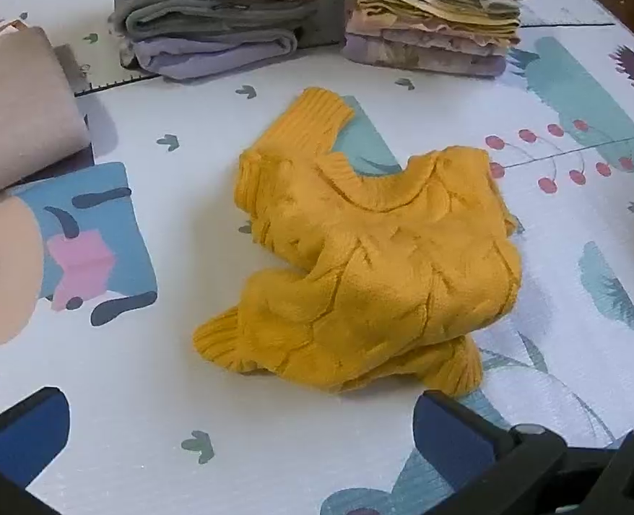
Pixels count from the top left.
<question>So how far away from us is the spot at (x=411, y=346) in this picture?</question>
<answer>36.0 centimetres</answer>
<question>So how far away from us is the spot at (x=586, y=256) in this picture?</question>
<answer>52.0 centimetres</answer>
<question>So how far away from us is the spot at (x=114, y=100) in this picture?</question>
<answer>57.9 centimetres</answer>
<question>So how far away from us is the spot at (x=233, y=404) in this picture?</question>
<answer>39.8 centimetres</answer>
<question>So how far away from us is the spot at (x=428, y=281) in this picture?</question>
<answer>34.2 centimetres</answer>
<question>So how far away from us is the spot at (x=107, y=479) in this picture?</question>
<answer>35.3 centimetres</answer>
